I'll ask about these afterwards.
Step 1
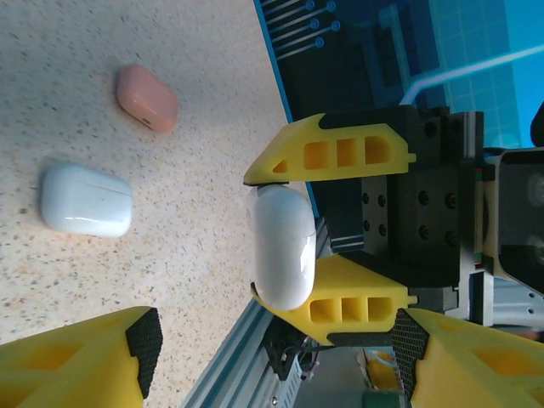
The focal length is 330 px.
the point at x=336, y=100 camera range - 69.2 cm
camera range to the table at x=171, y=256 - 29.4 cm
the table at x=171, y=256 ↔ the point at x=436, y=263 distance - 22.1 cm
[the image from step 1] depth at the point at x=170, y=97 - 29.9 cm
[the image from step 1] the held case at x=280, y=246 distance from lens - 10.7 cm
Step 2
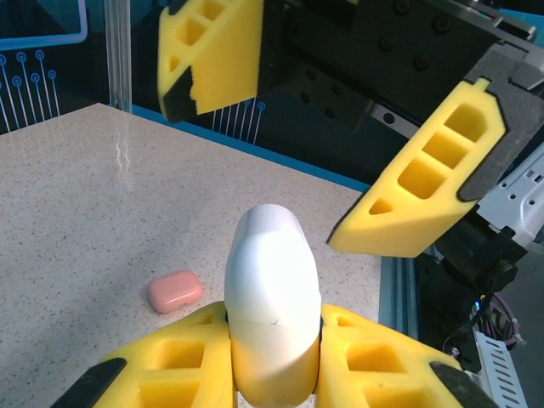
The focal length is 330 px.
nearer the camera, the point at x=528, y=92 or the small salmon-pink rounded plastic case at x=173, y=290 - the point at x=528, y=92
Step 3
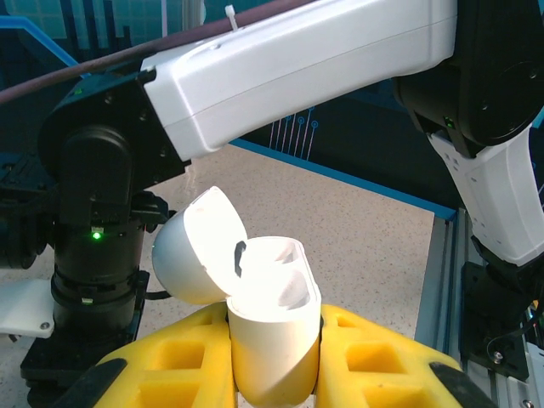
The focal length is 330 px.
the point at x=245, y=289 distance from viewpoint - 7.3 cm
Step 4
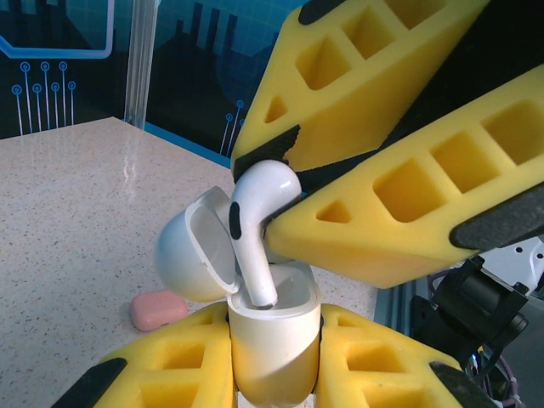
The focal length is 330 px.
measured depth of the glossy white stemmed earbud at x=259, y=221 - 7.0 cm
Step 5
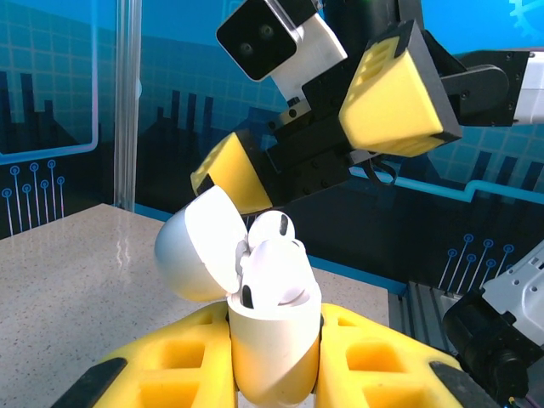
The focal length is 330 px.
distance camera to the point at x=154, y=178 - 84.9 cm
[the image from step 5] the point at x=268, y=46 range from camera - 20.0 cm
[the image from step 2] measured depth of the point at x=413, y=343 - 6.7 cm
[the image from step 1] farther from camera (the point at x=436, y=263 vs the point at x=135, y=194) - the point at x=135, y=194
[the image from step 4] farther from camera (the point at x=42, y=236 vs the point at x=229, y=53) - the point at x=229, y=53
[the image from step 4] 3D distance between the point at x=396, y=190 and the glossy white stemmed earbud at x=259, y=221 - 2.9 cm
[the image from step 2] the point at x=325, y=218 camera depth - 59.1 cm
